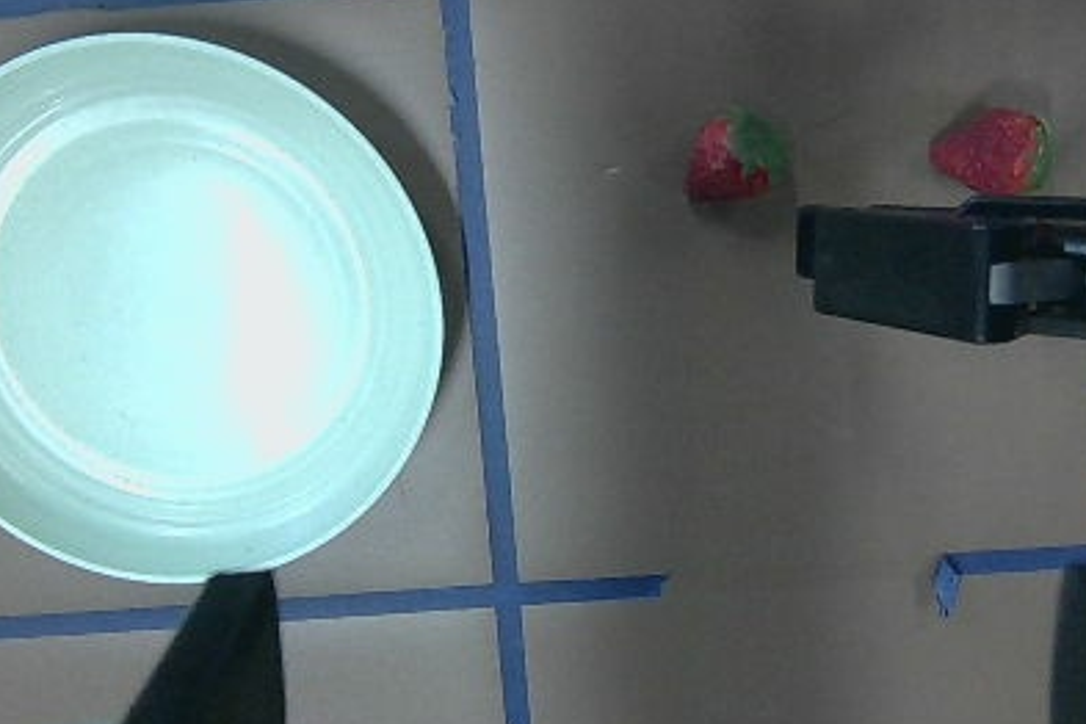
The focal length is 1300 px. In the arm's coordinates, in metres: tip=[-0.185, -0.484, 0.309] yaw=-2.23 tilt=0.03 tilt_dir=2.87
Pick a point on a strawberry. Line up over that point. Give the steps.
Strawberry: at (1001, 150)
Where the gripper would land: (614, 197)
Error right in the image: about 0.128 m
Error up in the image: about 0.018 m
Image right, in the arm's axes = (cos(yaw), sin(yaw)) = (cos(-2.23), sin(-2.23)) = (-0.612, -0.790)
Image up, in the arm's axes = (-sin(yaw), cos(yaw)) = (0.790, -0.612)
Move = error right * image right + error up * image up = 0.128 * (-0.612, -0.790) + 0.018 * (0.790, -0.612) = (-0.064, -0.112) m
Target = tip + move = (-0.185, -0.484) + (-0.064, -0.112) = (-0.249, -0.596) m
Length of the move = sqrt((-0.064)^2 + (-0.112)^2) = 0.129 m
Lined up to begin with (within 0.02 m)? 0.129 >= 0.02, so no
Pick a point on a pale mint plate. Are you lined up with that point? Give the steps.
Pale mint plate: at (158, 321)
Where the gripper would land: (614, 197)
Error right in the image: about -0.164 m
Error up in the image: about -0.041 m
Image right, in the arm's axes = (cos(yaw), sin(yaw)) = (cos(-2.23), sin(-2.23)) = (-0.612, -0.790)
Image up, in the arm's axes = (-sin(yaw), cos(yaw)) = (0.790, -0.612)
Move = error right * image right + error up * image up = -0.164 * (-0.612, -0.790) + (-0.041) * (0.790, -0.612) = (0.068, 0.155) m
Target = tip + move = (-0.185, -0.484) + (0.068, 0.155) = (-0.117, -0.329) m
Length of the move = sqrt(0.068^2 + 0.155^2) = 0.169 m
Lined up (within 0.02 m)? 0.169 >= 0.02, so no
